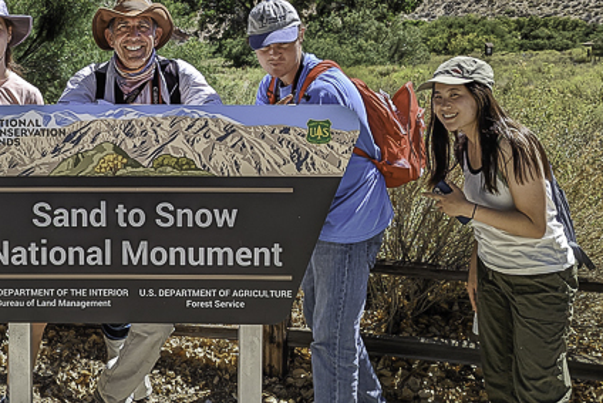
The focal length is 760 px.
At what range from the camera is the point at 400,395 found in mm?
4330

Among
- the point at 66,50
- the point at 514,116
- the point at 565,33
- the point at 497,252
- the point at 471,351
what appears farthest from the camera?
the point at 565,33

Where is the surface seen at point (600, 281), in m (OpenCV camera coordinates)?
(1.57, 0.42, 4.13)

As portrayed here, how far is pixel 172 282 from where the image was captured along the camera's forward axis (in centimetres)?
298

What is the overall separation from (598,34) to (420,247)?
162 feet

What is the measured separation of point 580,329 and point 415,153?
220 centimetres

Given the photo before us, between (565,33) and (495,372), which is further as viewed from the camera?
(565,33)

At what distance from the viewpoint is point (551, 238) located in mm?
2786

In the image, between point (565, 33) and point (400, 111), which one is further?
point (565, 33)

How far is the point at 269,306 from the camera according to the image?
3022mm

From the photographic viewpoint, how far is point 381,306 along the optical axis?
16.4ft

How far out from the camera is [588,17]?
83225mm

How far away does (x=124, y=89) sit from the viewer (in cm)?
321

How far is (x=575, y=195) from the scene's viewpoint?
539cm

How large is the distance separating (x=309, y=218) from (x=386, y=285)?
2110 mm

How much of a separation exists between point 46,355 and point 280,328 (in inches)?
59.1

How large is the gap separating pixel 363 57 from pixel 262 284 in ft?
89.0

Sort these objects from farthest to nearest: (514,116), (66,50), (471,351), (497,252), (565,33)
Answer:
(565,33) → (66,50) → (514,116) → (471,351) → (497,252)

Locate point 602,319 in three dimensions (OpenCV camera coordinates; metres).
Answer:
(1.86, 0.74, 4.87)

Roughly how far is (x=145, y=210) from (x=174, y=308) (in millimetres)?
411

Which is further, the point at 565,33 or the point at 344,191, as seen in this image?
the point at 565,33

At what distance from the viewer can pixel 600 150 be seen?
651cm

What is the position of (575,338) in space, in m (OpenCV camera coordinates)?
(1.68, 0.84, 4.81)
